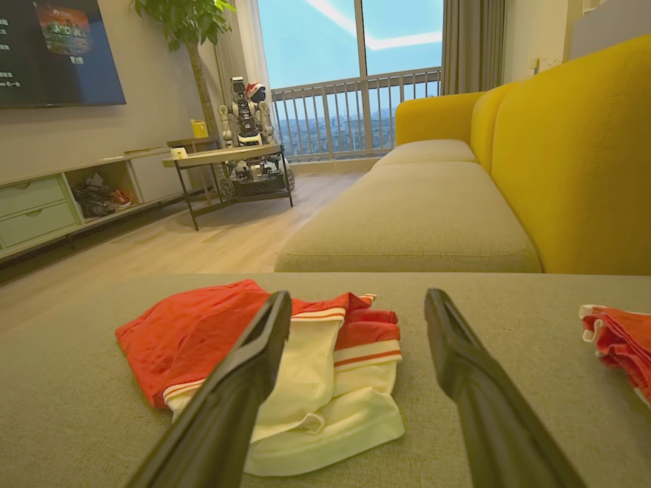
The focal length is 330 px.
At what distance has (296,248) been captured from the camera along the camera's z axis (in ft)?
2.460

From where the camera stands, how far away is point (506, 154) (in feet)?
3.547

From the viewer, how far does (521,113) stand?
2.991ft

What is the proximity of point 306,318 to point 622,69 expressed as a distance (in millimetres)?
563

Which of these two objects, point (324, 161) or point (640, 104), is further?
point (324, 161)

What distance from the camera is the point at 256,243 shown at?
1891mm

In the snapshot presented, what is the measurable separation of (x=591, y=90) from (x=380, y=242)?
42.4cm

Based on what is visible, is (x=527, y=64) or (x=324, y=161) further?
(x=324, y=161)

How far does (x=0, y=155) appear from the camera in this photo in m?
2.054

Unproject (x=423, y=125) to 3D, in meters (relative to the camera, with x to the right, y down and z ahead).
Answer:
(0.792, -0.951, 2.723)

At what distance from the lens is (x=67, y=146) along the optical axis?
2.437 meters

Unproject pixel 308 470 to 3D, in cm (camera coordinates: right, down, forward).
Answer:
(-1.1, 15.1, 21.2)

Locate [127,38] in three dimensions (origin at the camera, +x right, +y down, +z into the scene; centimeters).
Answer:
(-159.4, -165.6, 290.1)

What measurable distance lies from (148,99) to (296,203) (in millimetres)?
1630

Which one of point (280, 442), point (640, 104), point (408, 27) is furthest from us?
point (408, 27)

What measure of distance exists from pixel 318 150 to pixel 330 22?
1.332 metres

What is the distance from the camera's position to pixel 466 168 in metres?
1.330

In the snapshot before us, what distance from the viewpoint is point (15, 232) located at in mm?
1858

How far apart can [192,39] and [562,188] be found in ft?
11.971

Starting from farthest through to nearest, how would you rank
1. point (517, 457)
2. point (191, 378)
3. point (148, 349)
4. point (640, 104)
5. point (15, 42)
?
point (15, 42) → point (640, 104) → point (148, 349) → point (191, 378) → point (517, 457)

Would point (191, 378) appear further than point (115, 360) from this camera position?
No

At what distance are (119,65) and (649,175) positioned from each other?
3.424 m

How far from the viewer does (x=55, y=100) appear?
7.602ft
